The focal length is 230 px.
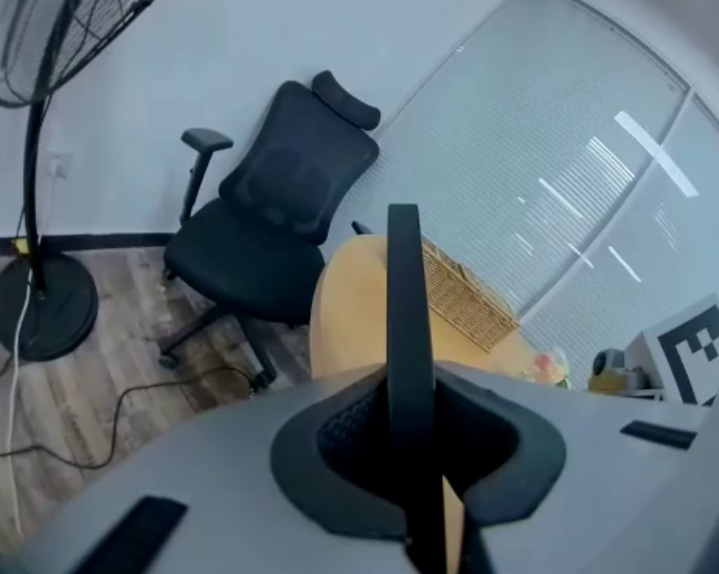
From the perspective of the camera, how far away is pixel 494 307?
419mm

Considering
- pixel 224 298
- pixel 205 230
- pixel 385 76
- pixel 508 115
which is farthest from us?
pixel 385 76

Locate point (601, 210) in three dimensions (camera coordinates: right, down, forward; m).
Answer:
(0.965, -0.276, 0.601)

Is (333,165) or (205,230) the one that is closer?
(205,230)

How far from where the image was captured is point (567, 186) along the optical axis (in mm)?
649

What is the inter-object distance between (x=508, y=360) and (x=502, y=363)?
0.060 meters

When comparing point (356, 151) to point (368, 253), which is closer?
point (368, 253)

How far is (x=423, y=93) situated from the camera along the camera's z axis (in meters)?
0.822

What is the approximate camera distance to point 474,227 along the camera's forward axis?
863 millimetres

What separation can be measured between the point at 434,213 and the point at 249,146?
0.851 meters

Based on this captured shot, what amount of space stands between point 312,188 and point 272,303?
1.708 ft

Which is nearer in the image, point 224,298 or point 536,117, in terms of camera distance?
point 224,298

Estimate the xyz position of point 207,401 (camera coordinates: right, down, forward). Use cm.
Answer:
(-49.2, 37.4, 69.0)

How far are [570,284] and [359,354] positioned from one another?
0.976 m

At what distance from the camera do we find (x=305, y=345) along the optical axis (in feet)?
3.658

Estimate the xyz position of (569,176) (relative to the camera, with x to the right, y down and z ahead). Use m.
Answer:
(0.831, -0.424, 0.634)

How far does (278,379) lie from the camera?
2.991 ft

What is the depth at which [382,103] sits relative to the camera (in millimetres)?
886

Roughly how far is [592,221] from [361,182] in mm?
1054

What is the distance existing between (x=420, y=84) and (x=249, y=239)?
1.003m

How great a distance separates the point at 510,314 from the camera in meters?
0.429

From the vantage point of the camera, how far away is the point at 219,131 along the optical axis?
2.385ft

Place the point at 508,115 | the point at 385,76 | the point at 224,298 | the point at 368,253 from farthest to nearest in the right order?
the point at 385,76
the point at 508,115
the point at 224,298
the point at 368,253
